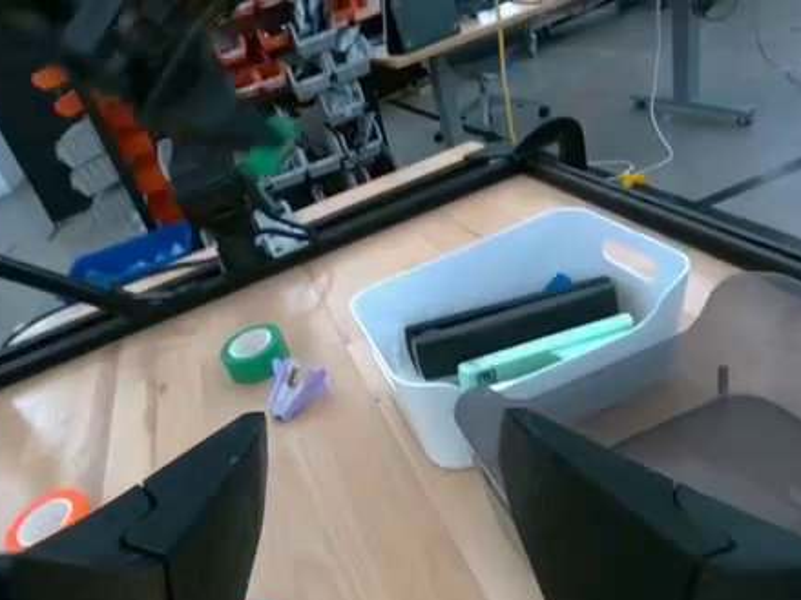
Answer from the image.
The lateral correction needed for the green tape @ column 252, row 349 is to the left.
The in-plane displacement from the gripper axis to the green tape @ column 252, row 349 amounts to 7.8 centimetres left and 15.0 centimetres down.
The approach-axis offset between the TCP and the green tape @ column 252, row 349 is 40.7 centimetres.
